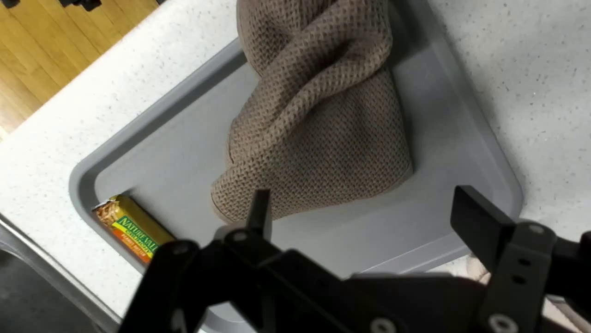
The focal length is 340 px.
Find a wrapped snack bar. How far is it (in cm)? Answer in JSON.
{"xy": [134, 231], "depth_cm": 37.2}
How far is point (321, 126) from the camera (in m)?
0.27
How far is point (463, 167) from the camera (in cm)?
32.3
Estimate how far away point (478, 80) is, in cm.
29.2
